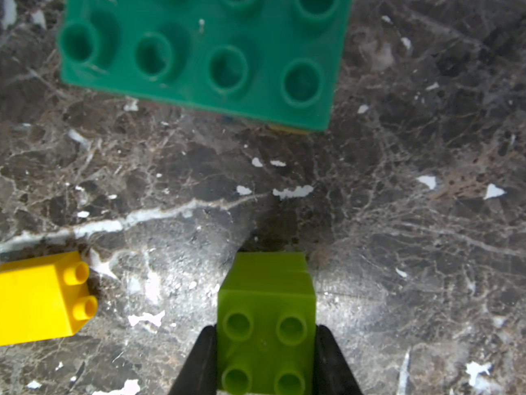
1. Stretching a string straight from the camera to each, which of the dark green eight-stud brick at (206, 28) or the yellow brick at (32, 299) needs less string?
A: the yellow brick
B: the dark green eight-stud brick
B
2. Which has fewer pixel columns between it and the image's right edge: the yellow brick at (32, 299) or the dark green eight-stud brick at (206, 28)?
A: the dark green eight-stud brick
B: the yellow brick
A
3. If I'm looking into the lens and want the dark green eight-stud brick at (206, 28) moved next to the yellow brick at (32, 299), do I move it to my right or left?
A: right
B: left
A
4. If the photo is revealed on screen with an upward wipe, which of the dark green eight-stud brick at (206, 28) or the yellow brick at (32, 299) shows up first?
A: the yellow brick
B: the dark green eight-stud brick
A
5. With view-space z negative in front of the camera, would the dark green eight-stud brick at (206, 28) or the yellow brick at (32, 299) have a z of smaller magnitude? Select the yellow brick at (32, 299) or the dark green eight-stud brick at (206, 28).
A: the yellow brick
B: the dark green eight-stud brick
B
